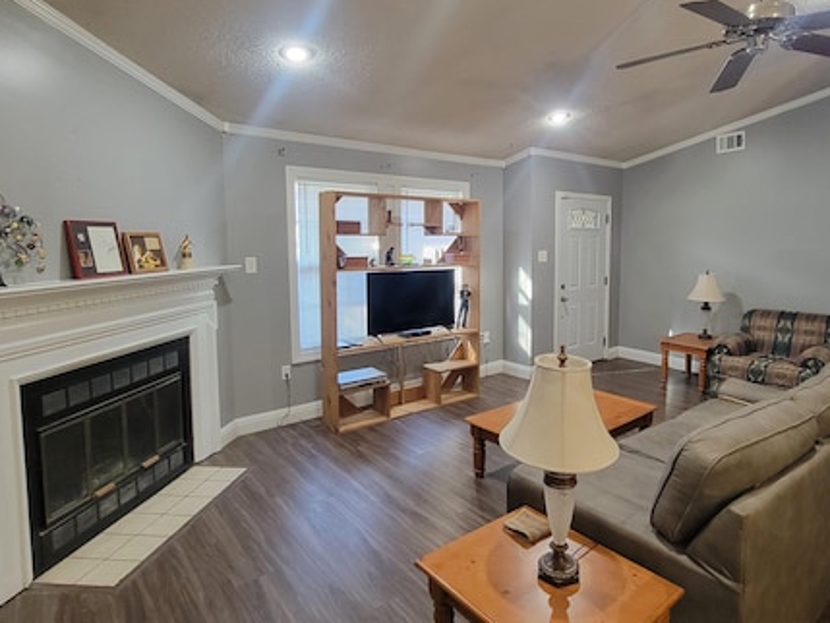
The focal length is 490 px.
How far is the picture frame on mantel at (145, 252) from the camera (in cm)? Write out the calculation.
Edge pixels: (124, 253), (166, 253)
Actual span: about 24.4 cm
Span in the image = 166 - 124 = 42 px
Depth = focal length * actual span / span in the image = 490 * 24.4 / 42 = 284.7 cm
